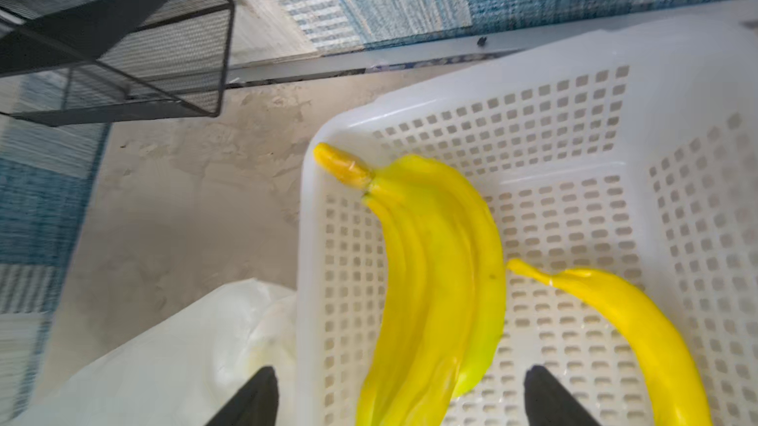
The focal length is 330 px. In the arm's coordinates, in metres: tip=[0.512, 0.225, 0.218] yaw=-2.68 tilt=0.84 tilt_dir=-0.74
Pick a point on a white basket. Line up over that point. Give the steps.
White basket: pixel (632, 145)
Spot straight below the gripper: (479, 349)
Error right in the image ≈ 0.112 m
Error up in the image ≈ 0.131 m
Image right, in the arm's axes = (cos(yaw), sin(yaw)) = (cos(-2.68), sin(-2.68)) = (-0.895, -0.445)
Image up, in the arm's axes = (-sin(yaw), cos(yaw)) = (0.445, -0.895)
Move = error right * image right + error up * image up = 0.112 * (-0.895, -0.445) + 0.131 * (0.445, -0.895) = (-0.042, -0.167) m
Target = tip + move = (0.512, 0.225) + (-0.042, -0.167) = (0.470, 0.058) m
Length of the move = sqrt((-0.042)^2 + (-0.167)^2) = 0.172 m
Lined up before moving (within 0.02 m)? 0.172 >= 0.02, so no
